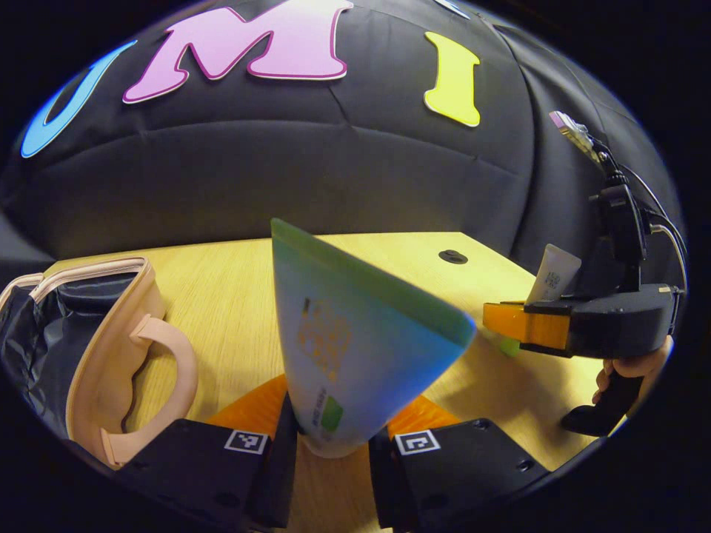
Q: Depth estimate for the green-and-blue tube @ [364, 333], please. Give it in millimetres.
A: 52 mm
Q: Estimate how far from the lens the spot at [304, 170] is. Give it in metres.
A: 0.358 m
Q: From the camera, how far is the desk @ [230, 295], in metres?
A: 0.261 m
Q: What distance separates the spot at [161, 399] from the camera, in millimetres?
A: 110 mm
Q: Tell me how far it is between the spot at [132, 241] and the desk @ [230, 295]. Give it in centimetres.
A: 28.5 cm
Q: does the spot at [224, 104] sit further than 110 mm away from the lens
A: yes
